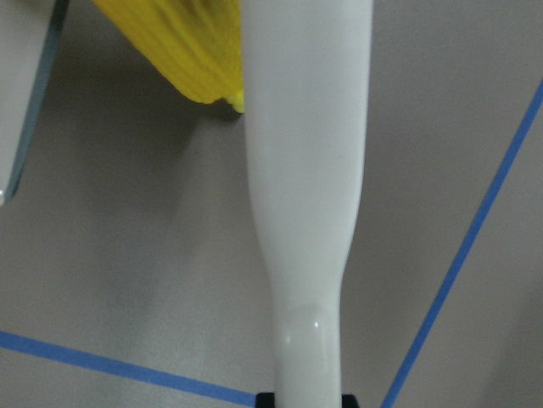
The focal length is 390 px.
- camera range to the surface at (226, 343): 27 centimeters.
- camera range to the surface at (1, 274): 23 centimeters.
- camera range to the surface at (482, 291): 33 centimeters.
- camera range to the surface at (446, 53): 28 centimeters.
